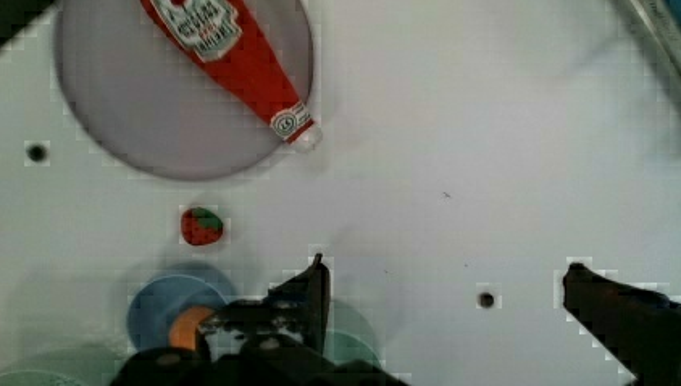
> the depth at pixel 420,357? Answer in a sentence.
Its depth is about 50.5 centimeters.
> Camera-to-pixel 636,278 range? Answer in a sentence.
It's roughly 49.5 centimeters from the lens.
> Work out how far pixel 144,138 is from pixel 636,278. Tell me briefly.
Looks like 51.9 centimeters.
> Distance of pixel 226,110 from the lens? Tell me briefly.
Roughly 51.6 centimeters from the viewpoint.
